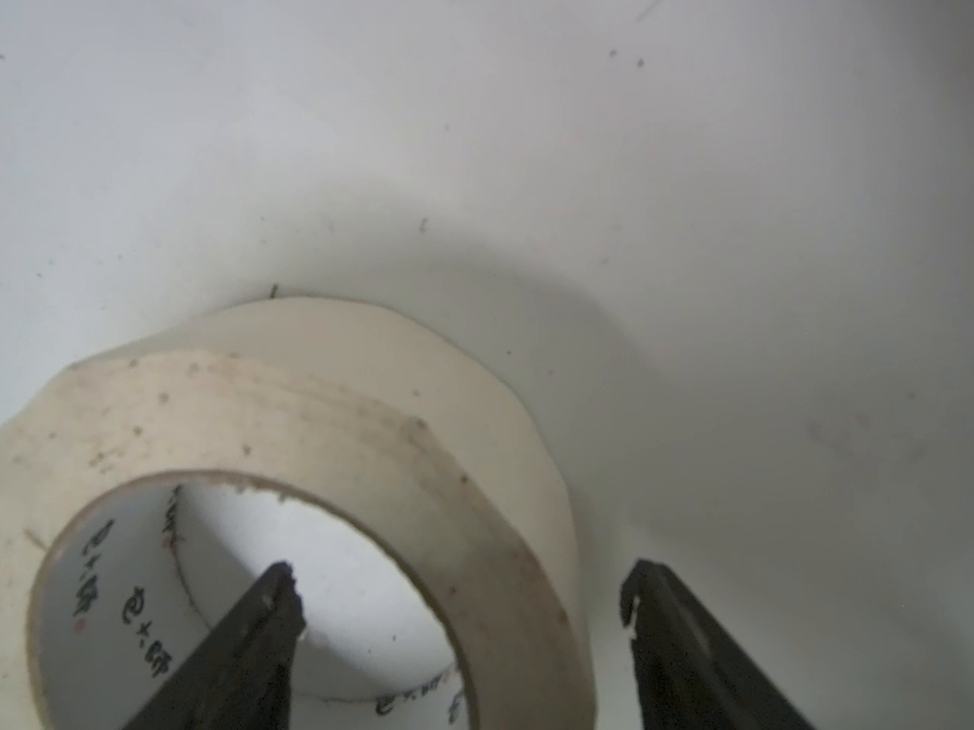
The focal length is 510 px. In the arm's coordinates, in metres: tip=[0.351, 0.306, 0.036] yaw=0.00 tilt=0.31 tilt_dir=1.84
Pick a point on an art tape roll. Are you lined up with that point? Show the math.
Art tape roll: pixel (182, 474)
Where the gripper would land: (470, 599)
Offset right in the picture ≈ -0.042 m
Offset up in the picture ≈ 0.029 m
Picture right, in the arm's axes = (cos(yaw), sin(yaw)) = (cos(0.00), sin(0.00)) = (1.000, 0.000)
Picture up, in the arm's axes = (-sin(yaw), cos(yaw)) = (0.000, 1.000)
Move = offset right × picture right + offset up × picture up = -0.042 × (1.000, 0.000) + 0.029 × (0.000, 1.000) = (-0.042, 0.029) m
Goal = tip + move = (0.351, 0.306) + (-0.042, 0.029) = (0.309, 0.335) m
Distance to move = √((-0.042)² + 0.029²) = 0.051 m
Lined up (within 0.02 m)? 0.051 ≥ 0.02, so no
